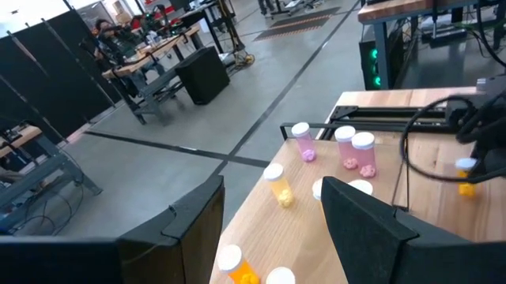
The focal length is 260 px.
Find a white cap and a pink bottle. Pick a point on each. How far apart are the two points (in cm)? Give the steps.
White cap: pixel (362, 140), depth ~ 31.5 cm
Pink bottle: pixel (301, 133), depth ~ 38.0 cm
Offset across the image ~ 6.5 cm
Depth offset = 38.0 - 31.5 = 6.5 cm
Distance = sqrt(offset across the image**2 + depth offset**2) = sqrt(6.5**2 + 6.5**2) = 9.2 cm
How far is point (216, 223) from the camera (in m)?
0.088
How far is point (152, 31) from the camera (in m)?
3.379
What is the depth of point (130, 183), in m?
2.465
